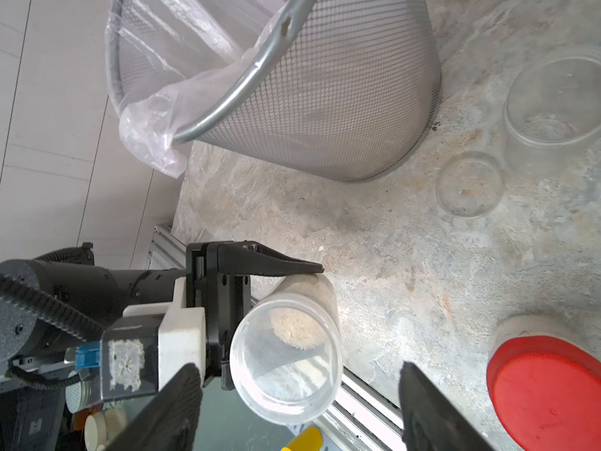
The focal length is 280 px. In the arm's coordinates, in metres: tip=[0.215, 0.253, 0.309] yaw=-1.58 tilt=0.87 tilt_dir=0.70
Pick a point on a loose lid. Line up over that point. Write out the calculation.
Loose lid: pixel (468, 185)
Where the gripper would land: (452, 295)
Error right in the picture ≈ 0.026 m
Error up in the picture ≈ 0.119 m
Picture right, in the arm's axes = (cos(yaw), sin(yaw)) = (cos(-1.58), sin(-1.58)) = (-0.009, -1.000)
Picture up, in the arm's axes = (-sin(yaw), cos(yaw)) = (1.000, -0.009)
Move = error right · picture right + error up · picture up = 0.026 · (-0.009, -1.000) + 0.119 · (1.000, -0.009) = (0.119, -0.027) m
Goal = tip + move = (0.215, 0.253) + (0.119, -0.027) = (0.334, 0.226) m
Length of the move = √(0.119² + (-0.027)²) = 0.122 m
Lined up to begin with (within 0.02 m)? 0.122 ≥ 0.02, so no
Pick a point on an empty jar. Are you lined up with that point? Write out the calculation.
Empty jar: pixel (558, 98)
Where the gripper would land: (452, 295)
Error right in the picture ≈ 0.097 m
Error up in the picture ≈ 0.146 m
Picture right, in the arm's axes = (cos(yaw), sin(yaw)) = (cos(-1.58), sin(-1.58)) = (-0.009, -1.000)
Picture up, in the arm's axes = (-sin(yaw), cos(yaw)) = (1.000, -0.009)
Move = error right · picture right + error up · picture up = 0.097 · (-0.009, -1.000) + 0.146 · (1.000, -0.009) = (0.145, -0.098) m
Goal = tip + move = (0.215, 0.253) + (0.145, -0.098) = (0.360, 0.155) m
Length of the move = √(0.145² + (-0.098)²) = 0.175 m
Lined up (within 0.02 m)? 0.175 ≥ 0.02, so no
